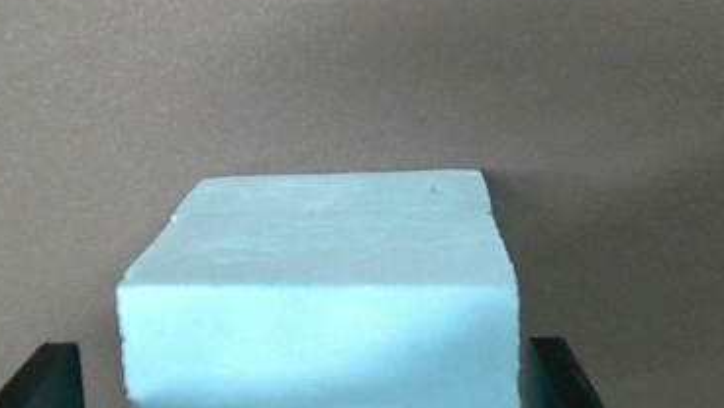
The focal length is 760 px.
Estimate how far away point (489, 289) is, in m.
0.107
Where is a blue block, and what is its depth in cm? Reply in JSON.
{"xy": [320, 324], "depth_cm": 11.0}
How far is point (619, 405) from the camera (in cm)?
16.9
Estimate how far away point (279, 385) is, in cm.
11.2
